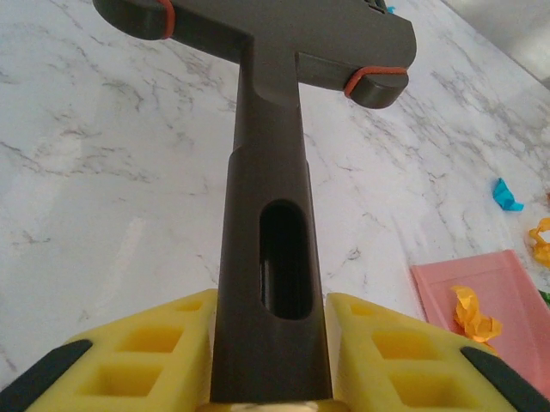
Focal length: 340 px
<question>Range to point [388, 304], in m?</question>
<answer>approximately 0.247 m</answer>
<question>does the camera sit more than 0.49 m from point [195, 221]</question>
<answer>nope</answer>
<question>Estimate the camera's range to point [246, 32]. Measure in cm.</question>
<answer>approximately 11.2 cm</answer>
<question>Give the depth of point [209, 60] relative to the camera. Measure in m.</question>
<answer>approximately 0.246 m</answer>
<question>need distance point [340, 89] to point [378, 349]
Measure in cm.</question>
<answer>approximately 10.4 cm</answer>
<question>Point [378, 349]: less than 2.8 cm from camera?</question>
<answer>nope</answer>
